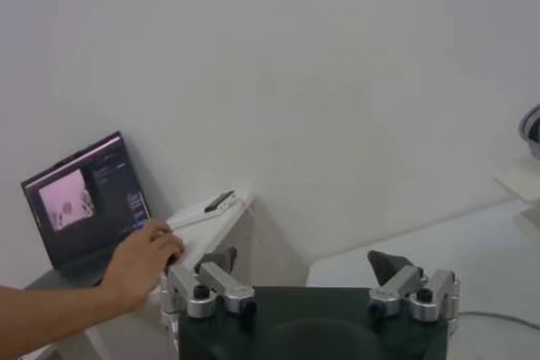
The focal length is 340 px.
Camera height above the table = 37.1 centimetres
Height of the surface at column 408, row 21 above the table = 38.2 centimetres
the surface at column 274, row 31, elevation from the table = 47.5 centimetres
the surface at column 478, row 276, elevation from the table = 0.0 centimetres
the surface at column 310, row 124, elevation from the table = 28.7 centimetres
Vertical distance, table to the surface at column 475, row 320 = 0.0 centimetres
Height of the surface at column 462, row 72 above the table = 26.0 centimetres
